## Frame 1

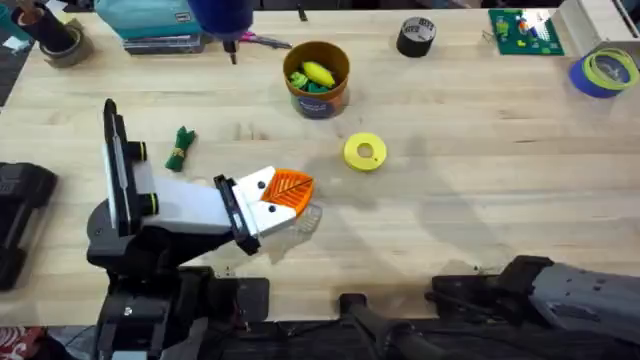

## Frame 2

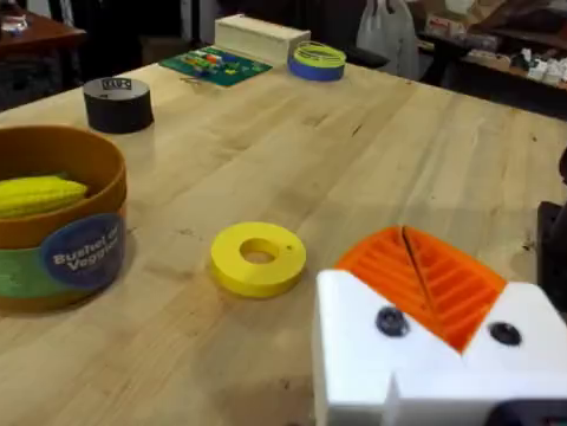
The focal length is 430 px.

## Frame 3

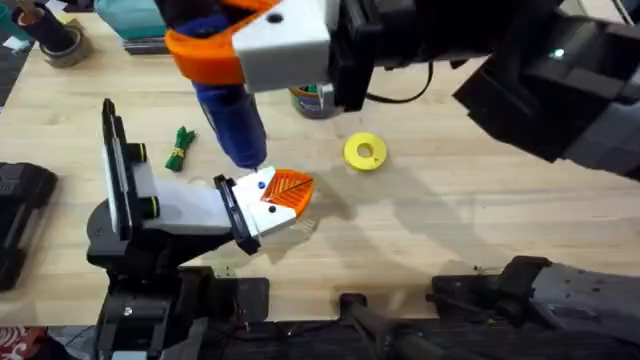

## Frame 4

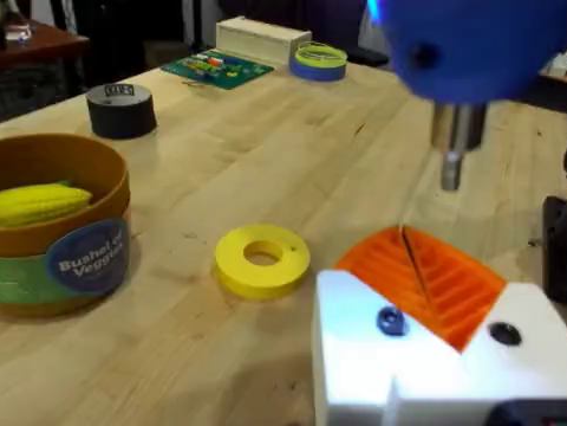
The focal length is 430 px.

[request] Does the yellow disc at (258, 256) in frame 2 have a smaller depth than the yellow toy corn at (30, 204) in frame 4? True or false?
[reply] False.
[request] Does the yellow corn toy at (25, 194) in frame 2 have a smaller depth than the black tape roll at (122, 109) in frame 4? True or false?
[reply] True.
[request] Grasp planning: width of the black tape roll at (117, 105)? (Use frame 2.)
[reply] 8.1 cm.
